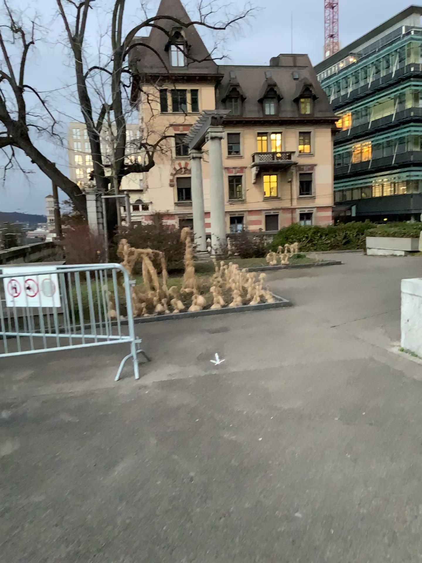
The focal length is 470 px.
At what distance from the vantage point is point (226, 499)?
248 cm

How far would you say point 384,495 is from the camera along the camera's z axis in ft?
7.91

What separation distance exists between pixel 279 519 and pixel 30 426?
2.19m

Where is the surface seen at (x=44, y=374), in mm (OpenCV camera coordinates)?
(-1730, 1026, 4863)

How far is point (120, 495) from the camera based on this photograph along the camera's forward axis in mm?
2604

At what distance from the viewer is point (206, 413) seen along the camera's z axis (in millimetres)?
3602

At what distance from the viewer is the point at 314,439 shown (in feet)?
9.94

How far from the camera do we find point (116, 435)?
3.35 metres

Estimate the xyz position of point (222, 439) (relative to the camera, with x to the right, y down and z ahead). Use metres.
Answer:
(0.08, 1.11, 3.15)

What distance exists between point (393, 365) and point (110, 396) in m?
2.61

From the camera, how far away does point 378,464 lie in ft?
8.87

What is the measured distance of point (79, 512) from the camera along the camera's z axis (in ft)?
8.10

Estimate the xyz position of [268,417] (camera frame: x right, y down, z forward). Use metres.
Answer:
(0.43, 1.04, 3.42)

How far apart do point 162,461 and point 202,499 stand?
50cm

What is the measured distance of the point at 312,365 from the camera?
452 centimetres
